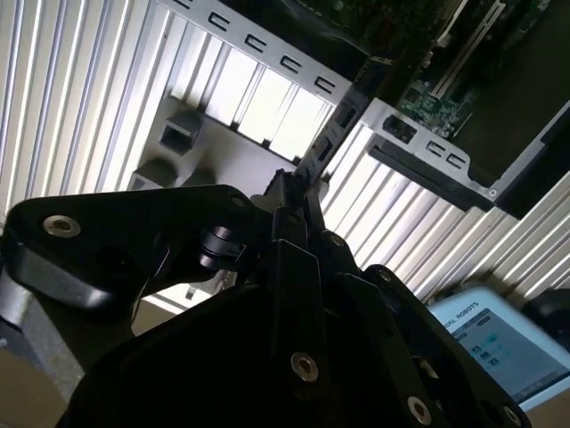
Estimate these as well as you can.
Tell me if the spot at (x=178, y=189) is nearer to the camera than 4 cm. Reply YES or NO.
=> NO
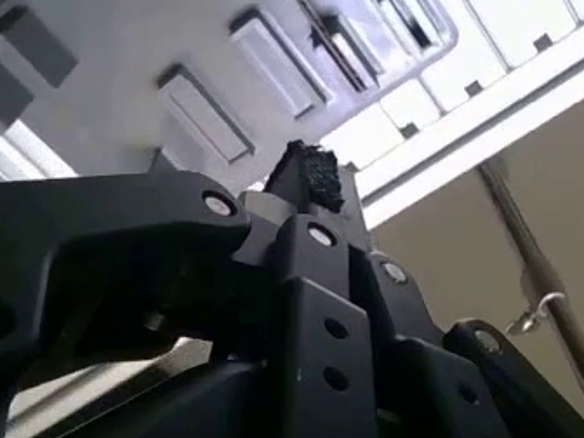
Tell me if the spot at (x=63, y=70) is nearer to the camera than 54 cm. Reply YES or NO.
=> YES
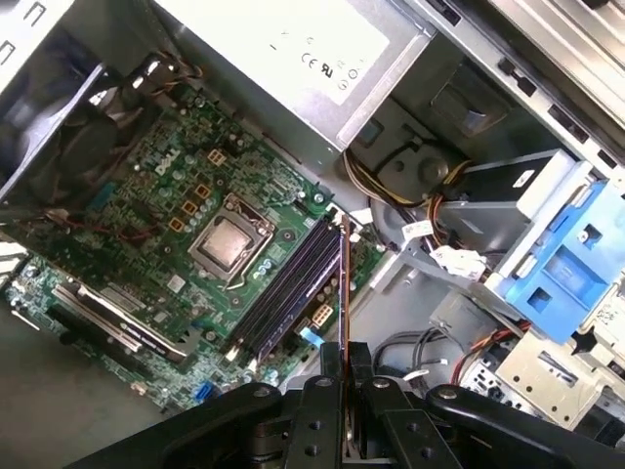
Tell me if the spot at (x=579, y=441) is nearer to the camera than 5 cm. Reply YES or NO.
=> NO
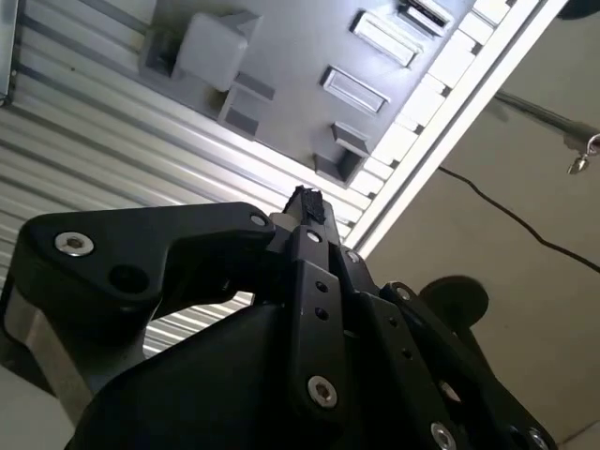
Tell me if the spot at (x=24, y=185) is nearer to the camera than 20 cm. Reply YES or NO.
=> NO
